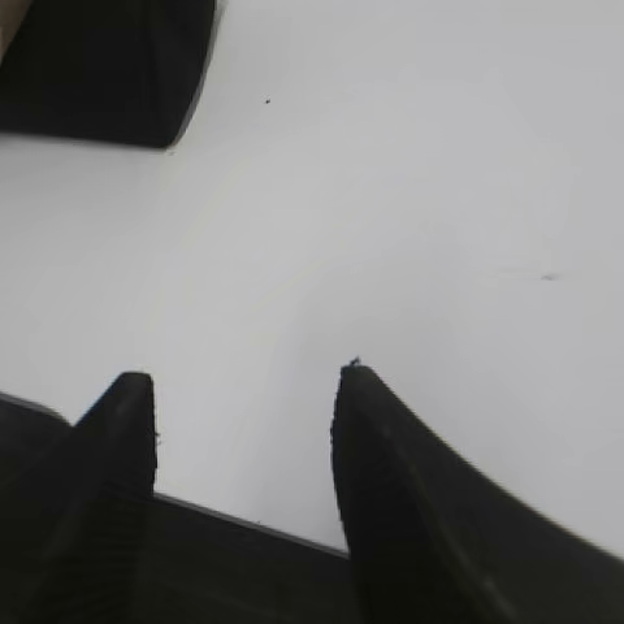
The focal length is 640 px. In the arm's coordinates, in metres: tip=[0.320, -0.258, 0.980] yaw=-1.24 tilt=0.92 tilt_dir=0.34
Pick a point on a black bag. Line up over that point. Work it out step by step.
Black bag: at (92, 64)
Going straight down, the gripper lands at: (245, 552)
Error right in the image ~ -0.085 m
Error up in the image ~ 0.257 m
Image right, in the arm's axes = (cos(yaw), sin(yaw)) = (cos(-1.24), sin(-1.24)) = (0.325, -0.946)
Image up, in the arm's axes = (-sin(yaw), cos(yaw)) = (0.946, 0.325)
Move = error right * image right + error up * image up = -0.085 * (0.325, -0.946) + 0.257 * (0.946, 0.325) = (0.215, 0.164) m
New position = tip + move = (0.320, -0.258) + (0.215, 0.164) = (0.535, -0.094) m
Length of the move = sqrt(0.215**2 + 0.164**2) = 0.270 m
Lined up to begin with (within 0.02 m)? 0.270 >= 0.02, so no
